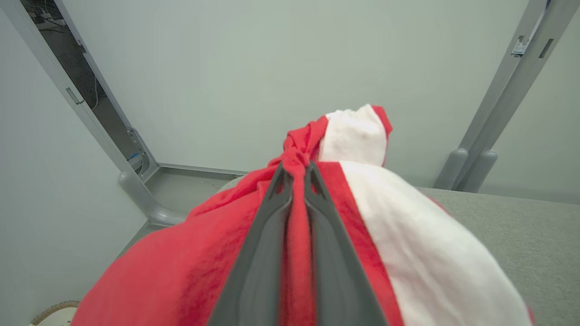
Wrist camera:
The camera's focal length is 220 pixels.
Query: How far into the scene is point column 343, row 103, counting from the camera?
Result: approx. 0.513 metres
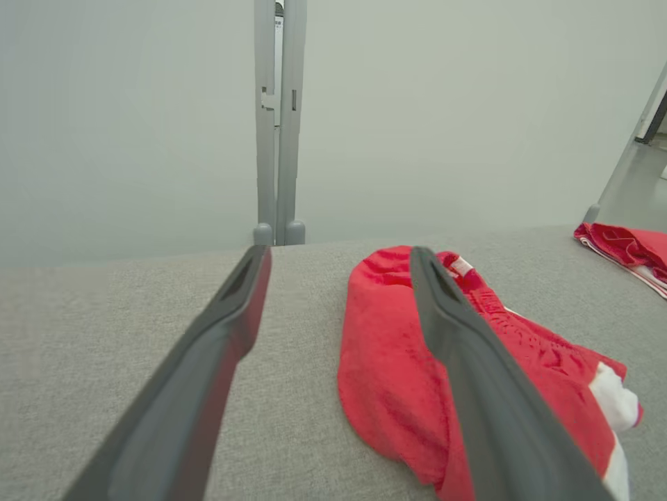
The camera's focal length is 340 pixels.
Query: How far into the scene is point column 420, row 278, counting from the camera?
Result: approx. 0.095 metres
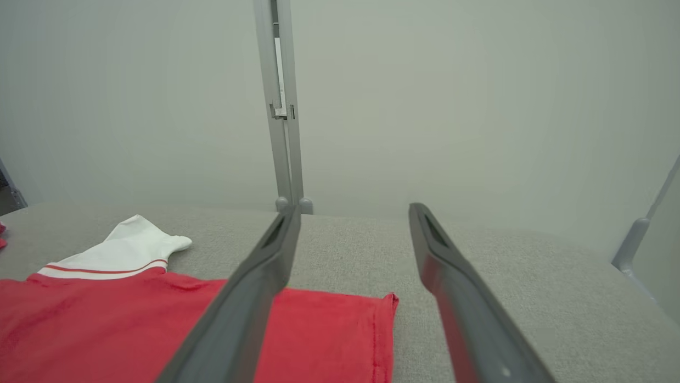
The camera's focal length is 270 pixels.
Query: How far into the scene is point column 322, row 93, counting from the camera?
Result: approx. 0.654 metres
